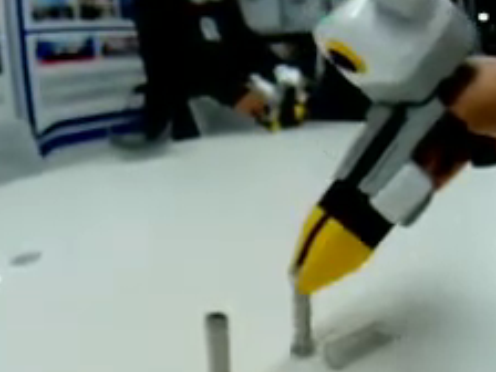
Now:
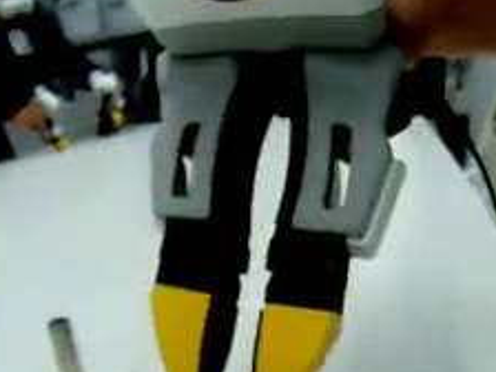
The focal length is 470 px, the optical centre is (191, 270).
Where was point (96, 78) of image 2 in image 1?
[281, 71]
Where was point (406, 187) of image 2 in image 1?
out of view
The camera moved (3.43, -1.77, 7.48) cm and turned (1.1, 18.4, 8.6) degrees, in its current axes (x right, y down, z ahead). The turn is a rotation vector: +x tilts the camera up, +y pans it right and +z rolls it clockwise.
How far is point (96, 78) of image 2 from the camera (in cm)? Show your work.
Same point in image 1: (281, 71)
Lens distortion: too large to triangulate
Estimated depth ≈ 141.4 cm
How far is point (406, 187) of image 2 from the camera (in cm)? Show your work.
Same point in image 1: out of view, so can't triangulate
Estimated depth ≈ 58.6 cm
